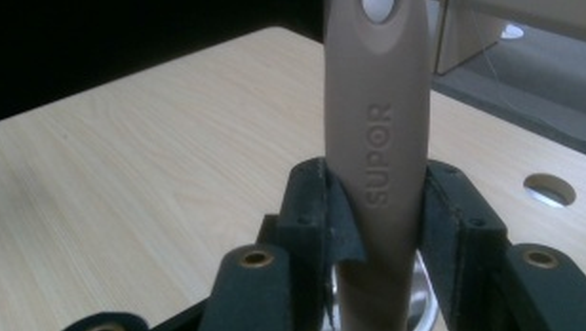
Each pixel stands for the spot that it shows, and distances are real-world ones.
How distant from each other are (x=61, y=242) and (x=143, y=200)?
77 mm

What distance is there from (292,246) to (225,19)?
1.228 m

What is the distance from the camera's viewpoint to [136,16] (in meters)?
1.063

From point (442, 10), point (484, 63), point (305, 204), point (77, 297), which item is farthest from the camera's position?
point (484, 63)

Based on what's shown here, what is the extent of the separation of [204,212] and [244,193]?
4.3cm

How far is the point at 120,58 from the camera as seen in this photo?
3.561 feet

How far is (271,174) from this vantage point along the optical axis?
442 mm

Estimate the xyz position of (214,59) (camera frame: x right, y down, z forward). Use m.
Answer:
(-0.121, -0.165, 0.658)

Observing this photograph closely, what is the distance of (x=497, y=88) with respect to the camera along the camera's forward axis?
6.355ft

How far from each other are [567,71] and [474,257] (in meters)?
2.457

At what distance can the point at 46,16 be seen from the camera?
954mm

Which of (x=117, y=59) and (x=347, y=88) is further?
(x=117, y=59)

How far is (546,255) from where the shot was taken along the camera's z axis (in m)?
0.068

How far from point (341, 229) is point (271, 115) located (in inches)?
17.91

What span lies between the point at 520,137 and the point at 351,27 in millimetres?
452

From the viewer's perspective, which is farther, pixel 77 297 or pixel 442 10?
pixel 442 10

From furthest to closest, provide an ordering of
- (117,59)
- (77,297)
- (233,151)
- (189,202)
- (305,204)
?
(117,59) → (233,151) → (189,202) → (77,297) → (305,204)

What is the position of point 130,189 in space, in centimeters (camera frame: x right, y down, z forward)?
(-16.5, 2.4, 44.1)

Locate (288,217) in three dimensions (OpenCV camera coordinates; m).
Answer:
(-0.001, 0.010, 0.078)

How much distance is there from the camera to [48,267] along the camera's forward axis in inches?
14.62

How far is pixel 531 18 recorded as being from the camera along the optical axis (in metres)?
1.541

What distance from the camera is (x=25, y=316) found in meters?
0.337

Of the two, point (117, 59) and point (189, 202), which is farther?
point (117, 59)
